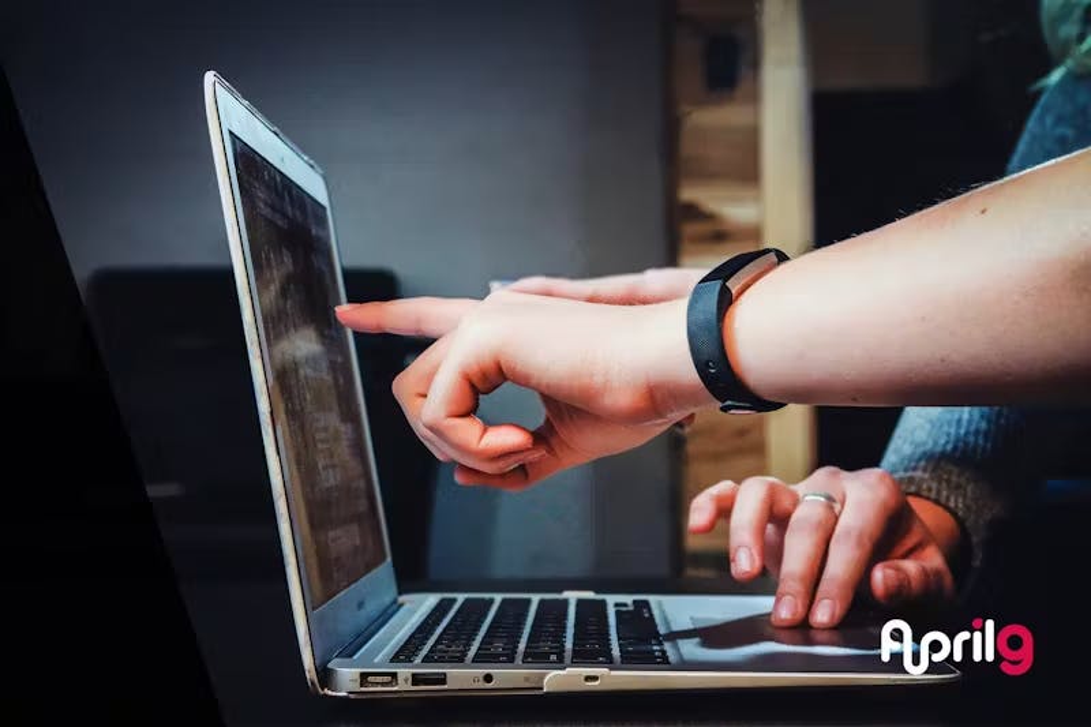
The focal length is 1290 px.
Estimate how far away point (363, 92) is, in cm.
69.5
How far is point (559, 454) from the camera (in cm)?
50.0
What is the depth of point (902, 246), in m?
0.40
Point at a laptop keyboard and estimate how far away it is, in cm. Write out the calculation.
Position in the image: (540, 632)
Endpoints: (409, 634), (660, 634)
Apparent span = 660 - 409 = 251 px
True span: about 9.2 cm
Depth = focal length * true span / apparent span = 1290 * 9.2 / 251 = 47.3 cm
